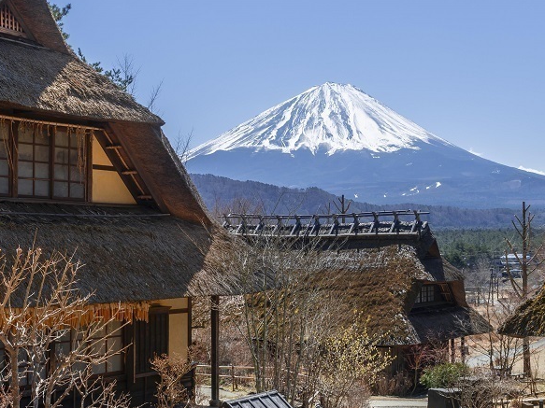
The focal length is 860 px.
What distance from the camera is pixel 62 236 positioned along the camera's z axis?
14068mm

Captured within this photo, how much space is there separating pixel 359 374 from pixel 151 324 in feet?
14.2

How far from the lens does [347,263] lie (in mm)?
34557

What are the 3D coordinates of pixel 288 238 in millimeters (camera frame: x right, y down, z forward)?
(502, 1116, 27624)

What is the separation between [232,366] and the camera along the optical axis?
24.1 meters

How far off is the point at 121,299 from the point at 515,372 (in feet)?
93.3

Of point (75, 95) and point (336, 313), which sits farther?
point (336, 313)

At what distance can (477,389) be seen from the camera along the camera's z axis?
79.3 feet

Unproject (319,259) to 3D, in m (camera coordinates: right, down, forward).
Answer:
(1.34, 1.60, 24.87)

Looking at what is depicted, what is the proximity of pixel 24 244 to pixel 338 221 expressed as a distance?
2555 centimetres

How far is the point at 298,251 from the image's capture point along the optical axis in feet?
68.7

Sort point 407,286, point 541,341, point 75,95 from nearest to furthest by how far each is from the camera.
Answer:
point 75,95 → point 407,286 → point 541,341

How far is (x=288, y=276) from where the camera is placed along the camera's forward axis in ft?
62.3

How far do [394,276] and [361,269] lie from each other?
4.79 ft

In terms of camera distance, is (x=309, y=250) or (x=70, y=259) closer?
(x=70, y=259)

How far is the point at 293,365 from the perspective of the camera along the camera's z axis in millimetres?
19105

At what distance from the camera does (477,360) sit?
45.5 meters

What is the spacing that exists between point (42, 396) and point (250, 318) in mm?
7850

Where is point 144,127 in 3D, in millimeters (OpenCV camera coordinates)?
(-2435, -1454, 16146)

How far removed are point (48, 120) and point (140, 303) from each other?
366 cm

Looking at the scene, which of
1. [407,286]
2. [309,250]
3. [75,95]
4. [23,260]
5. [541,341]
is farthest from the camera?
[541,341]

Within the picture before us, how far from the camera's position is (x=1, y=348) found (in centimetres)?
1346

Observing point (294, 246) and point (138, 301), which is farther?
point (294, 246)
